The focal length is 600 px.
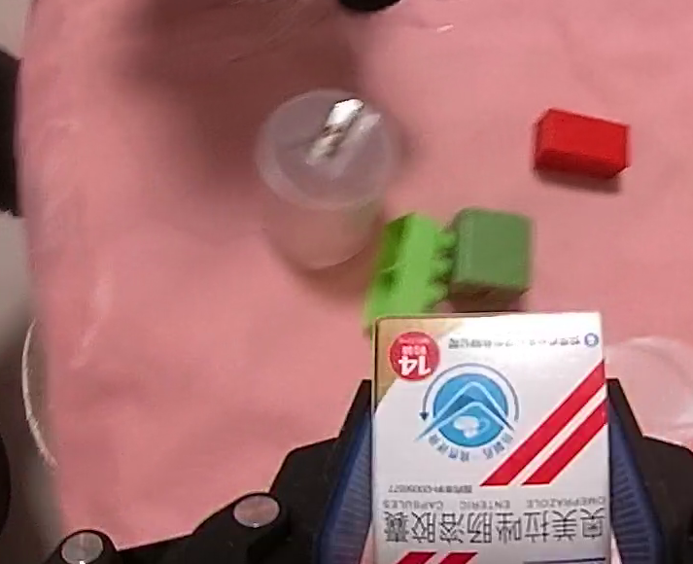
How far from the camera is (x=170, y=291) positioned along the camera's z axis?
230mm

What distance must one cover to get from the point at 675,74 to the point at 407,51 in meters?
0.13

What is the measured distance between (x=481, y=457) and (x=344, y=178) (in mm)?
114

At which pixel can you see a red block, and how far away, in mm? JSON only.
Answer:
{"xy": [580, 143], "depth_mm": 229}

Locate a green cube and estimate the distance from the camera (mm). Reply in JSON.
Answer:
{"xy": [491, 252], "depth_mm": 215}

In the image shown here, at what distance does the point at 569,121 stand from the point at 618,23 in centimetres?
8.1

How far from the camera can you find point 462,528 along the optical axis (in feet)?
0.32

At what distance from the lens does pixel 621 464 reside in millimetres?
90

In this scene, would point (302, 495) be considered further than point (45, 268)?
No

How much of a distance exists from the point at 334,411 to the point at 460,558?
124 millimetres

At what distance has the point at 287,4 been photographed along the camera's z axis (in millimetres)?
276

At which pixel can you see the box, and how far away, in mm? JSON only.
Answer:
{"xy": [491, 459], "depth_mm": 100}

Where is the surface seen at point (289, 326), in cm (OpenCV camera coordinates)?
(-2.2, 1.7, 22.8)

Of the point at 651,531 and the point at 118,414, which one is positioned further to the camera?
the point at 118,414

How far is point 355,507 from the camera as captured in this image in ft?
0.31

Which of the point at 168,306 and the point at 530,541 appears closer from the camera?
the point at 530,541

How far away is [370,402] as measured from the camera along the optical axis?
11.2cm

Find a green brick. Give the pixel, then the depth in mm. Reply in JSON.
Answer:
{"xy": [403, 279], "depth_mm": 214}

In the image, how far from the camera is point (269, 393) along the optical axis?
0.22 m

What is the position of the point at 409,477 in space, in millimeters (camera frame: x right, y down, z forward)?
(10, 35, 102)

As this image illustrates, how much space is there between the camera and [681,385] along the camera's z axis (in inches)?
8.35

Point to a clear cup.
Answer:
[326, 187]
